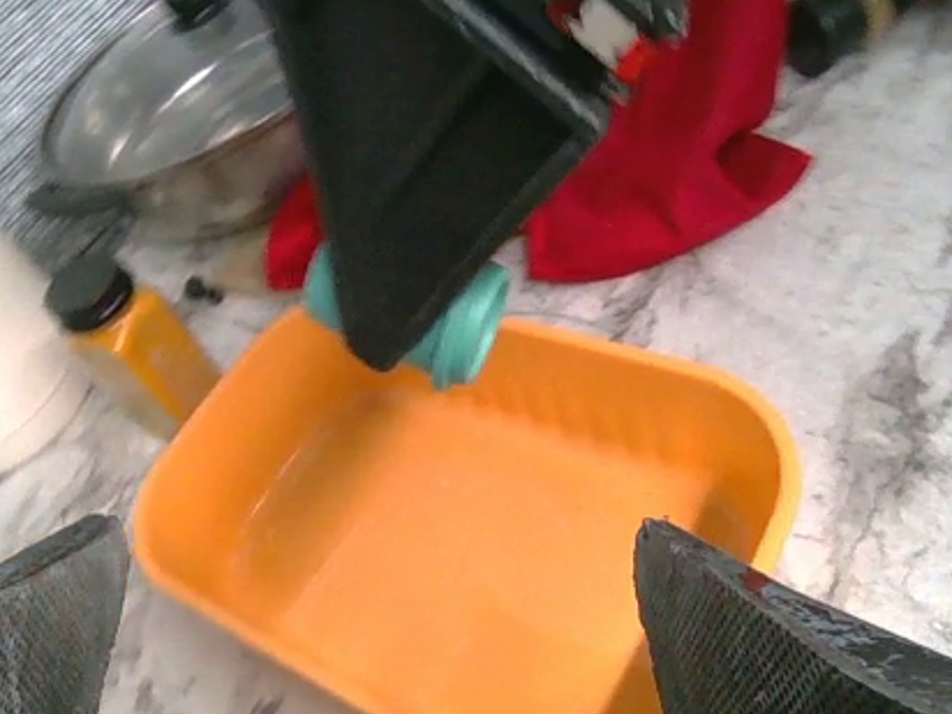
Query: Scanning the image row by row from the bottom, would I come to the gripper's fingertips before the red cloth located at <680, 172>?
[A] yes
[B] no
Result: [A]
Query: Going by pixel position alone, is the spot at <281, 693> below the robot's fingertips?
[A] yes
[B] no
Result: [A]
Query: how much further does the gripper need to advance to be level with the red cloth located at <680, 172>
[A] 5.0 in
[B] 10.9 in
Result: [B]
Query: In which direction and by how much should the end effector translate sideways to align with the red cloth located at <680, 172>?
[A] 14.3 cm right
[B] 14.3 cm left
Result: [A]
